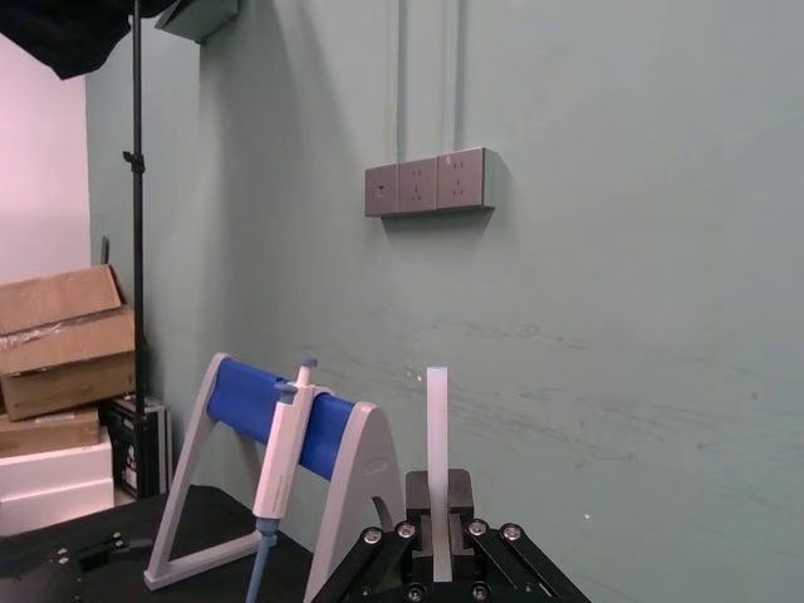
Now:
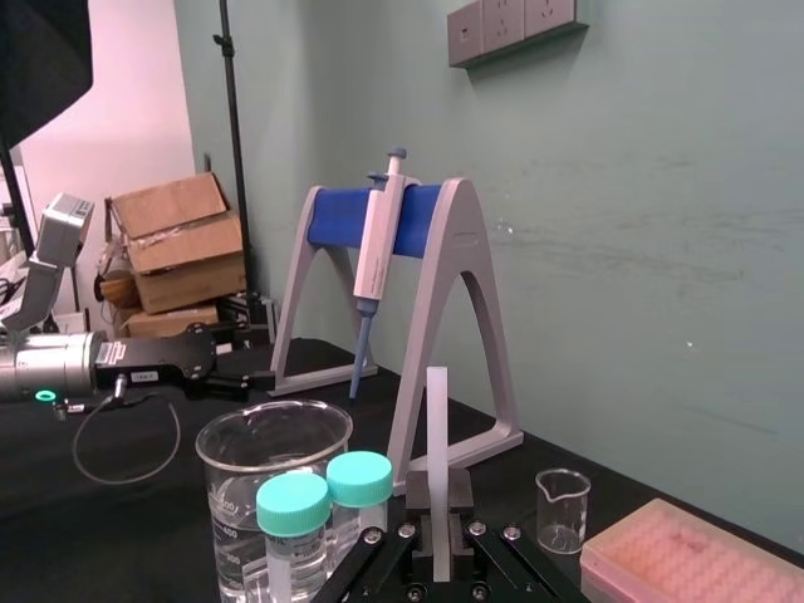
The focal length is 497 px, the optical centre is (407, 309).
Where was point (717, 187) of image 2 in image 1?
[608, 375]
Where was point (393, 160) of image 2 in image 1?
[303, 369]
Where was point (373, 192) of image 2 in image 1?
[280, 405]
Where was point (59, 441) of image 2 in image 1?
out of view
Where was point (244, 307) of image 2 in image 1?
[131, 413]
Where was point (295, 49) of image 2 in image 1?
[212, 159]
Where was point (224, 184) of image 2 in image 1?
[121, 277]
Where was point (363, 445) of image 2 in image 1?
out of view
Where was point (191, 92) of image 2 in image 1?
[94, 172]
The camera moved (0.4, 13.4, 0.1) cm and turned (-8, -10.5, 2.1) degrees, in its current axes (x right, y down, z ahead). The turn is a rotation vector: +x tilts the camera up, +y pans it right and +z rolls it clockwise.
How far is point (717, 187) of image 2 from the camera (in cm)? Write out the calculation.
Same point in image 1: (608, 375)
Lens distortion: small
Without the rotation = (608, 375) rotated by (8, 10.5, -2.1) degrees = (723, 298)
Disparity in y = 298 - 187 = 111 px
Pixels from centre = 298 - 309 = -11 px
Depth = (focal length * move down - pixels from centre * move ahead) / disparity = (497 * 13.4 - (-11) * 0.1) / 111 = (6659.8 - (-1.1)) / 111 = 6660.9 / 111 = 60.0 cm
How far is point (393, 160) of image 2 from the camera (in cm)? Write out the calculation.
Same point in image 1: (303, 369)
Lens distortion: small
Without the rotation = (303, 369) rotated by (8, 10.5, -2.1) degrees = (397, 301)
Disparity in y = 301 - 160 = 141 px
Pixels from centre = 301 - 309 = -8 px
Depth = (focal length * move down - pixels from centre * move ahead) / disparity = (497 * 13.4 - (-8) * 0.1) / 141 = (6659.8 - (-0.8)) / 141 = 6660.6 / 141 = 47.2 cm
